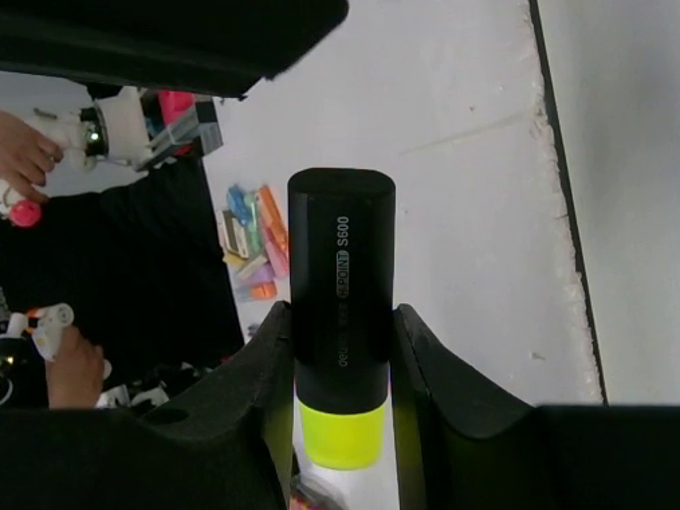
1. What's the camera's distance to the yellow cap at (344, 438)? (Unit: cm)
16.2 centimeters
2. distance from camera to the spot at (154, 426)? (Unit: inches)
2.7 inches
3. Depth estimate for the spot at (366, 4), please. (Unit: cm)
42.5 centimeters
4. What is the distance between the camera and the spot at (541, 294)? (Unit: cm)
34.9 centimeters
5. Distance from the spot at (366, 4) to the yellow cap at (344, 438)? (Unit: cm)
37.1 centimeters
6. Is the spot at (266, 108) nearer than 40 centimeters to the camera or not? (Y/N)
N
